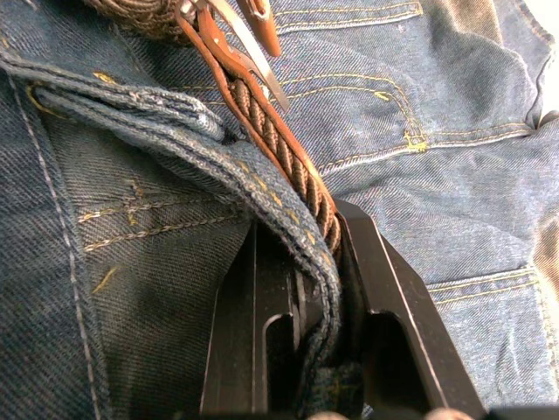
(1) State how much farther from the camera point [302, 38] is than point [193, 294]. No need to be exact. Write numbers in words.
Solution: six centimetres
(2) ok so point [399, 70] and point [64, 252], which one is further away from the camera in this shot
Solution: point [399, 70]
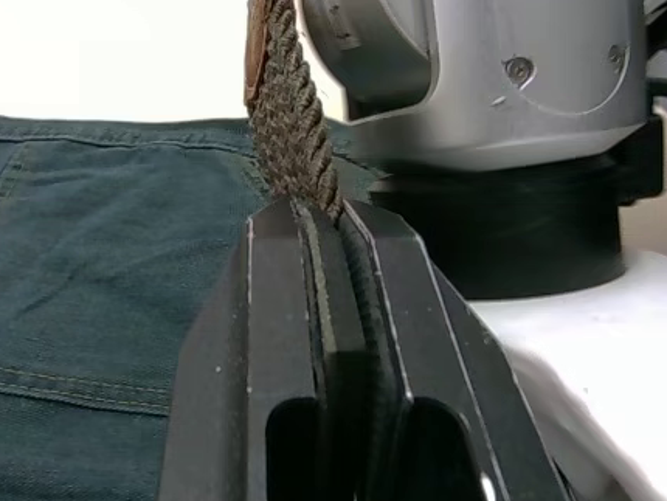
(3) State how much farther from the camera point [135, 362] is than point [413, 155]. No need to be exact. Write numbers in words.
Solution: twelve centimetres
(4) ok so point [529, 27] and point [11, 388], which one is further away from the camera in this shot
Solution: point [11, 388]
